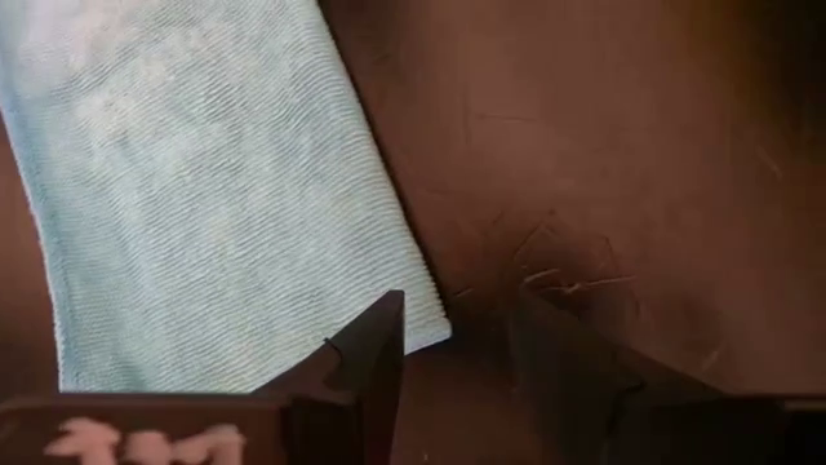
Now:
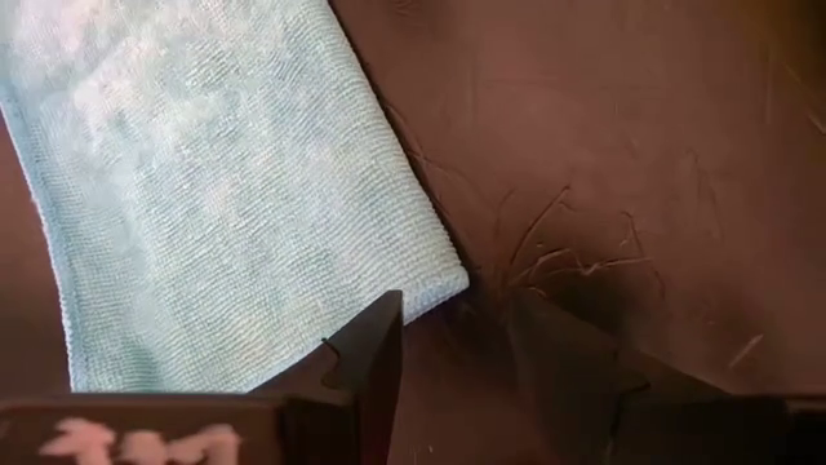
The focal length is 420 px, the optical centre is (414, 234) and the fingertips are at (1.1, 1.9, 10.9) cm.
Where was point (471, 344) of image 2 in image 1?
[462, 359]
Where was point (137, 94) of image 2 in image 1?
[143, 116]
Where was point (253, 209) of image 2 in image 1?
[251, 241]
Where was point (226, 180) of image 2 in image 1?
[226, 209]
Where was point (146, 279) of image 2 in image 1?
[140, 297]
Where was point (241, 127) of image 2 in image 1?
[244, 160]
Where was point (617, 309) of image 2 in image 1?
[597, 324]
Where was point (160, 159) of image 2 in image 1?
[162, 182]
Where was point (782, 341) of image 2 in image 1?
[747, 347]
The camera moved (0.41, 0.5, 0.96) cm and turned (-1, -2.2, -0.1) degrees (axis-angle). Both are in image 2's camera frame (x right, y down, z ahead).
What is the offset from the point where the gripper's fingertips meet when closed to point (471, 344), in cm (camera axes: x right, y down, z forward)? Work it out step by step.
In image 1: (462, 359)
Lens distortion: small
Without the rotation = (462, 359) rotated by (1, 2.2, 0.1) degrees = (478, 352)
Shift in y = 352 - 344 = 8 px, too small to triangulate
Depth by eye ≈ 13.0 cm
Right of the camera = (x - centre x) · depth / focal length = (471 - 414) · 13.0 / 420 = 1.8 cm
Down from the camera = (y - centre y) · depth / focal length = (344 - 234) · 13.0 / 420 = 3.4 cm
Offset = (right, down, depth) - fingertips = (1.8, 3.4, 13.0) - (1.1, 1.9, 10.9) = (0.7, 1.5, 2.1) cm
If I closed now, would that point be between the fingertips? no
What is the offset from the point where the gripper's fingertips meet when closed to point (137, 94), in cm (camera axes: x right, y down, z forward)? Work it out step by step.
In image 1: (143, 116)
Lens distortion: small
Without the rotation = (143, 116) rotated by (1, 2.2, 0.1) degrees = (164, 110)
Shift in x = 164 - 137 = 27 px
Pixels from centre = 164 - 414 = -250 px
Depth = (focal length · move right - pixels from centre · move ahead) / shift = (420 · 0.41 - (-250) · 0.96) / 27 = (172.2 - (-240)) / 27 = 412.2 / 27 = 15.3 cm
Right of the camera = (x - centre x) · depth / focal length = (137 - 414) · 15.3 / 420 = -10.1 cm
Down from the camera = (y - centre y) · depth / focal length = (94 - 234) · 15.3 / 420 = -5.1 cm
Offset = (right, down, depth) - fingertips = (-10.1, -5.1, 15.3) - (1.1, 1.9, 10.9) = (-11.2, -7.0, 4.4) cm
If I closed now, would that point be between the fingertips? no
